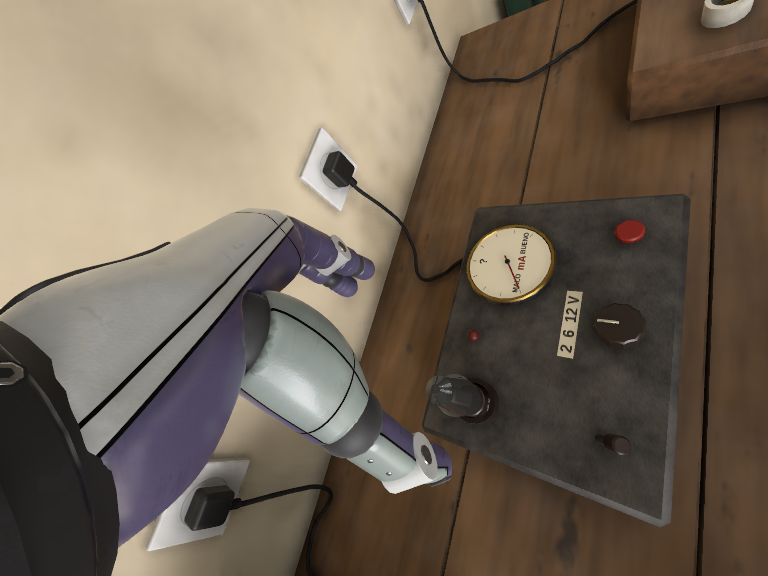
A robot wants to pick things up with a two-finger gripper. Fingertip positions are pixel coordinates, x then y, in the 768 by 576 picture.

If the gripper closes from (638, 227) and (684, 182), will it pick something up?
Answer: No

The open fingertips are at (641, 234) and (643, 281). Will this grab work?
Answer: No

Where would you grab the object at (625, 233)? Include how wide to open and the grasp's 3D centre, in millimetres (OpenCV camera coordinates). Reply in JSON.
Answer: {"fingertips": [[602, 236], [658, 234]], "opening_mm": 46, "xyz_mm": [247, -53, 326]}

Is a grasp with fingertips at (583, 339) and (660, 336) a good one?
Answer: Yes

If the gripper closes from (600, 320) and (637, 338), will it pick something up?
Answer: No

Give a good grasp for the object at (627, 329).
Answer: [[581, 325], [659, 332]]

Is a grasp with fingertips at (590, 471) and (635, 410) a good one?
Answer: Yes

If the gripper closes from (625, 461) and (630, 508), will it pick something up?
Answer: No

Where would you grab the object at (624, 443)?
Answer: [[609, 420], [625, 469]]

